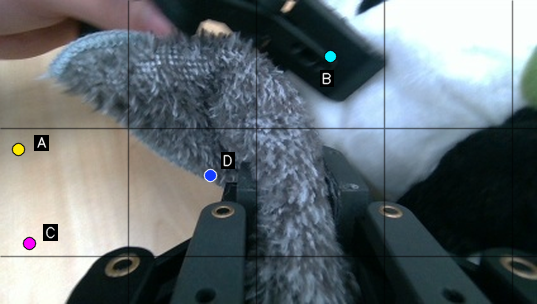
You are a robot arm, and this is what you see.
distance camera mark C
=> about 15.5 cm
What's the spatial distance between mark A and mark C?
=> about 7.1 cm
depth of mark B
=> about 8.8 cm
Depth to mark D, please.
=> about 11.2 cm
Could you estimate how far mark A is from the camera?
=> about 18.7 cm
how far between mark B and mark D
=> about 6.3 cm
